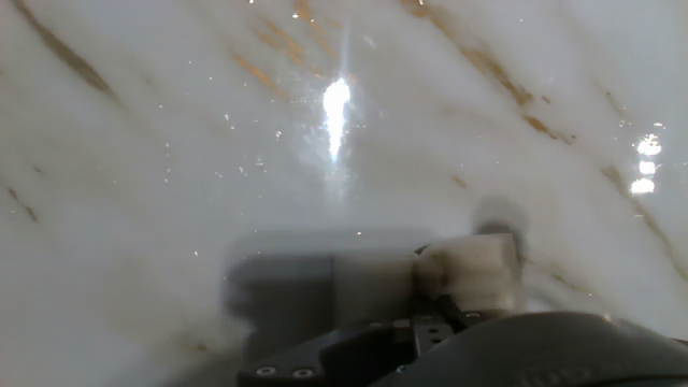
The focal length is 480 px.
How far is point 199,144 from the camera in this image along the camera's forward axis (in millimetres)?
217

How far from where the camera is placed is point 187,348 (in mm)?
217

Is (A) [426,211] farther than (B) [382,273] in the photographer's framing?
Yes

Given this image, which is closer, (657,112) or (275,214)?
(275,214)

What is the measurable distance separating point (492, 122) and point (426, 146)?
0.114 ft

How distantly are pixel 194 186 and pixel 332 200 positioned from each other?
0.06 m

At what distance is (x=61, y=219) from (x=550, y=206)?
0.22 meters

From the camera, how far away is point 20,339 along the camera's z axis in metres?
0.21

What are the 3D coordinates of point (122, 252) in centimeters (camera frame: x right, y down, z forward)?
(-10.0, 2.5, 21.3)

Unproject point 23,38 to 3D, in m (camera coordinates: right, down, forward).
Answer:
(-0.140, -0.067, 0.208)

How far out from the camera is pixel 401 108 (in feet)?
0.75

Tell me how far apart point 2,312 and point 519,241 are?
23.3cm

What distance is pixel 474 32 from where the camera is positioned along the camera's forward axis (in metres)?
0.23

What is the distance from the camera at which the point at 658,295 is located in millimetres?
244

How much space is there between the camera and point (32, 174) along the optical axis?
20.9 cm

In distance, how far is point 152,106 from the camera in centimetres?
21.4

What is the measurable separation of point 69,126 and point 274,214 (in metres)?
0.10

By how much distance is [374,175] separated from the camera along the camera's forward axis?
0.742ft

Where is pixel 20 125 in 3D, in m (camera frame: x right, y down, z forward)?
(-0.141, -0.030, 0.208)

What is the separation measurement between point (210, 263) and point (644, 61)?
23.1 centimetres

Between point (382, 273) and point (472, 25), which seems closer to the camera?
point (382, 273)
